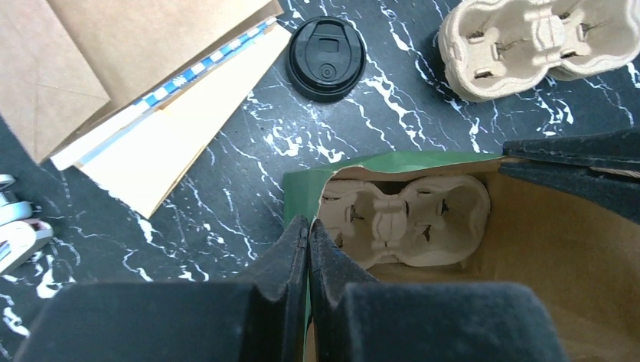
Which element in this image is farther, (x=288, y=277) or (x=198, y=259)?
(x=198, y=259)

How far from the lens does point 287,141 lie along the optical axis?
1.272 ft

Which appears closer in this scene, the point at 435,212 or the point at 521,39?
the point at 435,212

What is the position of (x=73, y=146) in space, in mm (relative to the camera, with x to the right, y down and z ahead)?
(-253, -36, 332)

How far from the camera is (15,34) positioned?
0.31m

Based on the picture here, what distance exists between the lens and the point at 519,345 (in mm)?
30

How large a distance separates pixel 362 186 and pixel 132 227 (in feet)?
0.87

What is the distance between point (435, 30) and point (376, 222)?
0.25 m

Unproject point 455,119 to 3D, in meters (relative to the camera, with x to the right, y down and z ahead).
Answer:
(0.166, -0.076, 0.410)

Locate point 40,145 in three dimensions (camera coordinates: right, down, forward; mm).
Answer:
(-282, -36, 324)

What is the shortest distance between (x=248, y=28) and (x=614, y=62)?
1.287ft

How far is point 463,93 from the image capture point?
0.36 metres

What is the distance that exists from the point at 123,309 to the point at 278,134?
1.189 ft

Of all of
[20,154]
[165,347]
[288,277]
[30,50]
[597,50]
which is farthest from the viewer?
[597,50]

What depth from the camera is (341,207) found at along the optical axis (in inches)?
13.66

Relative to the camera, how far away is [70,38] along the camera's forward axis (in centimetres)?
30.2

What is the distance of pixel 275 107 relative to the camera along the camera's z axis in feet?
1.26

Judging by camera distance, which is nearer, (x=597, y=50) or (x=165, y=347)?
(x=165, y=347)

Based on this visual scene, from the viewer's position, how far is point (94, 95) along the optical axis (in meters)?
0.30

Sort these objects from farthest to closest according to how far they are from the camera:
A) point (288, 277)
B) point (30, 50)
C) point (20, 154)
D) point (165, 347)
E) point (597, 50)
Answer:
point (597, 50) → point (20, 154) → point (30, 50) → point (288, 277) → point (165, 347)

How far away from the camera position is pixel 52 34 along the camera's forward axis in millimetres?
305

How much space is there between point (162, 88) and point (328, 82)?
6.81 inches

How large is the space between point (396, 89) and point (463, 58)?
8.2 centimetres
